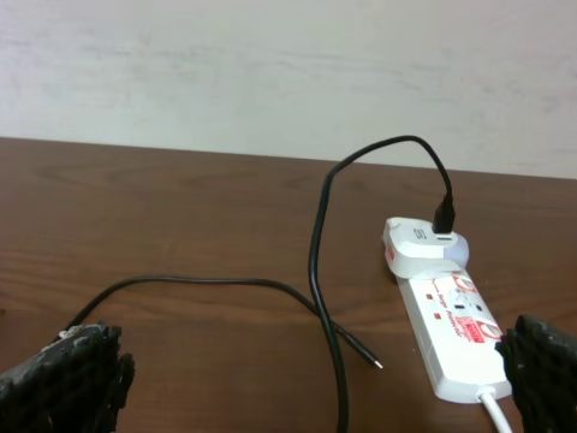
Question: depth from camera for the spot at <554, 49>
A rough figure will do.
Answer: 0.52 m

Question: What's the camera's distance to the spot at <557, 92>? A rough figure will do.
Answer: 0.55 m

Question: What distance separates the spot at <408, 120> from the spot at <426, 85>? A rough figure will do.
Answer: 0.05 m

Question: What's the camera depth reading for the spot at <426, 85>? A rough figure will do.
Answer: 0.55 m

